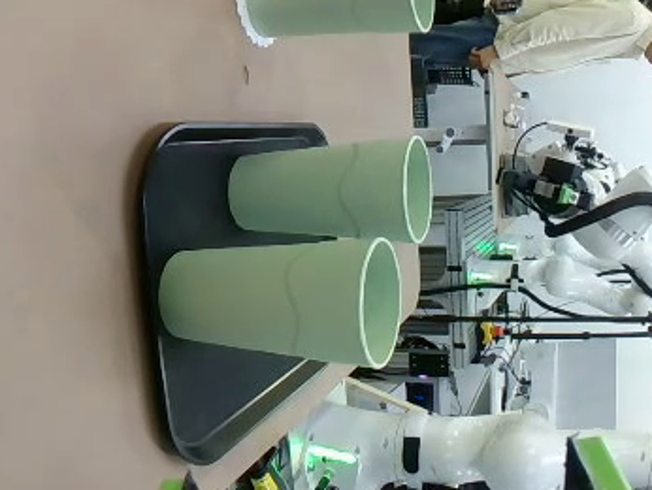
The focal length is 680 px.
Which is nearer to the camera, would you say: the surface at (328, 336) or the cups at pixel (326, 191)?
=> surface at (328, 336)
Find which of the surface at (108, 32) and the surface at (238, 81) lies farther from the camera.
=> surface at (238, 81)
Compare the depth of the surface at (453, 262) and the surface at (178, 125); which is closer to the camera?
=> surface at (178, 125)
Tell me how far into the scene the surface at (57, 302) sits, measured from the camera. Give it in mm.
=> 390
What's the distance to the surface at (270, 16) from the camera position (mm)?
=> 609
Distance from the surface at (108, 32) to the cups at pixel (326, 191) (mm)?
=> 201
